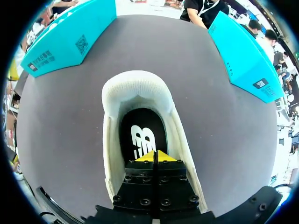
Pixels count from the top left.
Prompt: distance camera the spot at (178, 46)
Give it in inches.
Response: around 8.5in

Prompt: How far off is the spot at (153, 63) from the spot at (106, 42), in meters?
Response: around 0.160m

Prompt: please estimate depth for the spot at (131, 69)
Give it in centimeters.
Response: around 18.2cm

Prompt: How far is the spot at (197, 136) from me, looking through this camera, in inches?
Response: around 6.7in

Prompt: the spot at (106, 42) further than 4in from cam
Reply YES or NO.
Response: YES

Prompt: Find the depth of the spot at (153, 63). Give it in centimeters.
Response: around 19.2cm

